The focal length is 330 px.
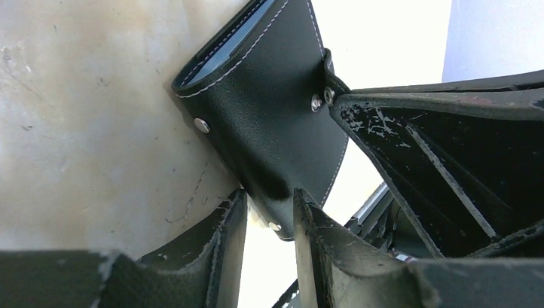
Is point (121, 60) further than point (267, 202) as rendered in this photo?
No

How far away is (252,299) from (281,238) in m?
0.039

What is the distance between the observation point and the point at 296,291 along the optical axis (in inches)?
8.58

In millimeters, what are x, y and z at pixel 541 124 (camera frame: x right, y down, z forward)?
(75, -8, 91)

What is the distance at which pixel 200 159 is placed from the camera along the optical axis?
5.11 inches

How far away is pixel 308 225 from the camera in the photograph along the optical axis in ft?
0.327

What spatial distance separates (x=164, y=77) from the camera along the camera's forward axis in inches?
4.33

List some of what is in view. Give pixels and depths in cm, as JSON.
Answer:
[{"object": "card holder", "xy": [267, 108], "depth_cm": 13.2}]

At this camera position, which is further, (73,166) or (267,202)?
(267,202)

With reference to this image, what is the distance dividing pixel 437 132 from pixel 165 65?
3.86 inches

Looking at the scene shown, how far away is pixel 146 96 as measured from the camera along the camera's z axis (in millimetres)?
106

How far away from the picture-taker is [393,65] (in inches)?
11.77

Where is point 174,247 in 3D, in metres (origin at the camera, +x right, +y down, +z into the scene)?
(-0.024, 0.023, 0.081)

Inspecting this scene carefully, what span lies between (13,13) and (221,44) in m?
0.064

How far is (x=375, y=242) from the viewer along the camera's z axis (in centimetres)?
30.9

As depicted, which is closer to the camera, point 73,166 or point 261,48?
point 73,166

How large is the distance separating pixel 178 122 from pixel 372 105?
0.248 ft

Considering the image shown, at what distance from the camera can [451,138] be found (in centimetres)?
11.3
